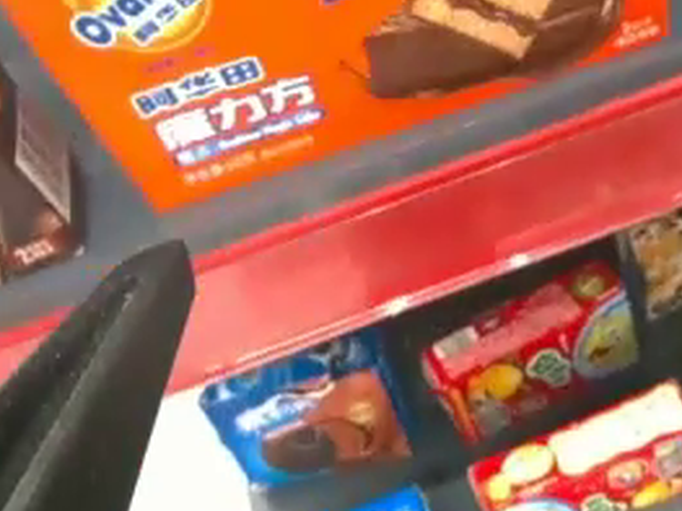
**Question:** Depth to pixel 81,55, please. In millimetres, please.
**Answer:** 237 mm

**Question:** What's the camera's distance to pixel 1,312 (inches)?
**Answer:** 11.1 in

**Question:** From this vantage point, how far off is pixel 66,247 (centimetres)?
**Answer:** 28.2 cm

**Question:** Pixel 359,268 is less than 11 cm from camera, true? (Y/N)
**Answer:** N

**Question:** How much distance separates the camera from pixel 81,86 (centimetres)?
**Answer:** 24.4 cm

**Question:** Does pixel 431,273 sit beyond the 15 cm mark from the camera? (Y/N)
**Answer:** Y

